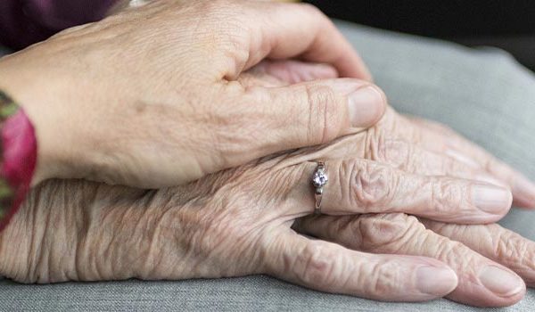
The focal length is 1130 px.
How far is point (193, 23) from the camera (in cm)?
41.2
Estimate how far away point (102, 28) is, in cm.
41.5
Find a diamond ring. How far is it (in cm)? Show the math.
Location: (319, 184)
Endpoints: (316, 214), (321, 161)
Size in the image = sqrt((321 - 316)^2 + (214 - 161)^2) = 53 px
Real size: about 1.9 cm
Depth = focal length * real size / size in the image = 1130 * 1.9 / 53 = 40.5 cm
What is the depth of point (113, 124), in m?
0.386
